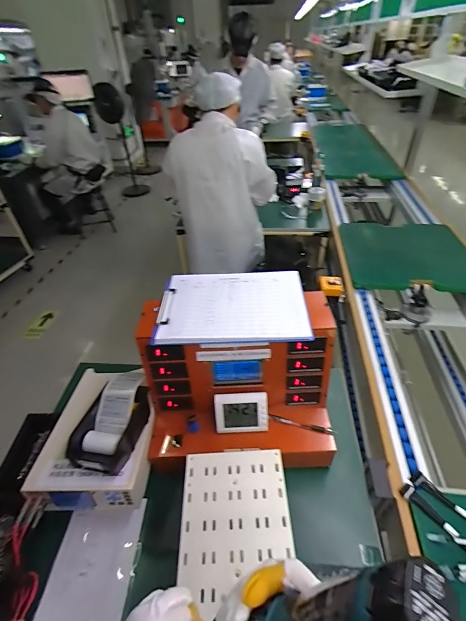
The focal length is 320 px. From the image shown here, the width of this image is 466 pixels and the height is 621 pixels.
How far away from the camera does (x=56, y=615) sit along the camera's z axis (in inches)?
22.06

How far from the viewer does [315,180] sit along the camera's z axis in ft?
5.736

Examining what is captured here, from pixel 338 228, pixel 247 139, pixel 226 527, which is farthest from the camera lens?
pixel 338 228

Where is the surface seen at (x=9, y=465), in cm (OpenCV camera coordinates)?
(-48.0, 33.2, 68.8)

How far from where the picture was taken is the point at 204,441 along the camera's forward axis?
71.4cm

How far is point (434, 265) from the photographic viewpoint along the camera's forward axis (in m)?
1.235

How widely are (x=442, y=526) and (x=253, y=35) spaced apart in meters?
2.820

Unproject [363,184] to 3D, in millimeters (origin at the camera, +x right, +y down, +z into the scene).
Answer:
(867, -842, 2136)

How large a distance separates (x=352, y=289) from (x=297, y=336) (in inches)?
25.66

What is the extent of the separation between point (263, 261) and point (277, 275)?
3.037 feet

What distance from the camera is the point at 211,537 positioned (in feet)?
1.648

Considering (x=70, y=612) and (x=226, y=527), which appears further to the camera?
(x=70, y=612)

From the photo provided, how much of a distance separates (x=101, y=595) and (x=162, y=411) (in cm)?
33.8

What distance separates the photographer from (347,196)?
7.000 feet

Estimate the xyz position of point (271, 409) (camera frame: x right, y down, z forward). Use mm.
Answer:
(90, 233, 753)

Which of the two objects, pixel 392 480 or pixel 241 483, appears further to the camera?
pixel 392 480

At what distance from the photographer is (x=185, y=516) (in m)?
0.525

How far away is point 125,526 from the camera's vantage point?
25.60 inches

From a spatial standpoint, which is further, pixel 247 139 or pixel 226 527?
pixel 247 139

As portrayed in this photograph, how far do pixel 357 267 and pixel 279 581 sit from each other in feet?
3.837

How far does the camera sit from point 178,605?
35.3 cm

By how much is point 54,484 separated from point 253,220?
48.59 inches

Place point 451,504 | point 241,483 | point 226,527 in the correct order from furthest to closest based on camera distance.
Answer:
point 451,504
point 241,483
point 226,527
